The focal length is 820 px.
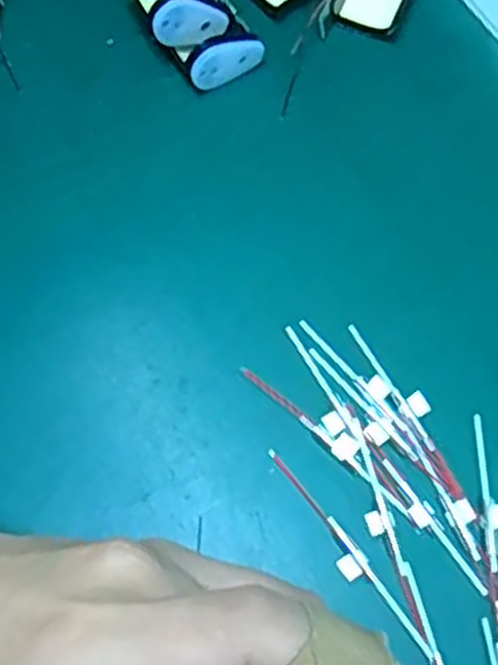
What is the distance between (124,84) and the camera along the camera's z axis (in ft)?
1.243

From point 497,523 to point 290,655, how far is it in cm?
15.6

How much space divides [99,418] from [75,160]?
117 mm

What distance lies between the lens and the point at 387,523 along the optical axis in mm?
301

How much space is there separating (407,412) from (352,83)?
159 mm

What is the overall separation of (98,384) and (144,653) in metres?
0.166

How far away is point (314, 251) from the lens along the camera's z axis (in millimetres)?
348

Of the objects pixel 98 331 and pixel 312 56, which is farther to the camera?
pixel 312 56

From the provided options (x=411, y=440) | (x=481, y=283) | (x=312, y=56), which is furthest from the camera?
(x=312, y=56)

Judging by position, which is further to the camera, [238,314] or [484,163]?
[484,163]

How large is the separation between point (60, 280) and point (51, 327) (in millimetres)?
21

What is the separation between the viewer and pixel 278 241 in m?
0.349

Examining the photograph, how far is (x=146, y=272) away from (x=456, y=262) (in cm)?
13.1

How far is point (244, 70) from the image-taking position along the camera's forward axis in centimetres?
37.7

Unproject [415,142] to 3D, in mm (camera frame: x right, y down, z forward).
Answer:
(75, -85, 374)

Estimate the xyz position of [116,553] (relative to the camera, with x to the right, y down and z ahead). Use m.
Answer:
(-0.031, 0.052, 0.192)

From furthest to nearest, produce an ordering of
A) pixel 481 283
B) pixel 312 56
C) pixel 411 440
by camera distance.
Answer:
pixel 312 56
pixel 481 283
pixel 411 440

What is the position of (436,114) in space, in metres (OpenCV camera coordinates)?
(0.085, -0.099, 0.379)

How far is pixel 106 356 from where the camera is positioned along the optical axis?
1.078ft

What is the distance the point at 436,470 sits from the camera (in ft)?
1.013

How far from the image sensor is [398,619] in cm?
28.9

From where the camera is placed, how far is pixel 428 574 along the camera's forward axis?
0.296 m

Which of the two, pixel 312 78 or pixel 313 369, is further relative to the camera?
pixel 312 78
